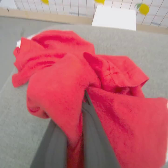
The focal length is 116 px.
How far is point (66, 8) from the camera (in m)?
0.756
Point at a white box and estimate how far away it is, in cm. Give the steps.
Location: (114, 17)
Endpoints: (94, 14), (136, 19)
Size in the image = sqrt((136 - 94)**2 + (19 - 14)**2) = 42 px
Physical size ~ 22.4 cm
Depth = focal length * physical size / size in the image = 116 * 22.4 / 42 = 61.9 cm
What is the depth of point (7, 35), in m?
0.864
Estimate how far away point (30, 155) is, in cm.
15.7
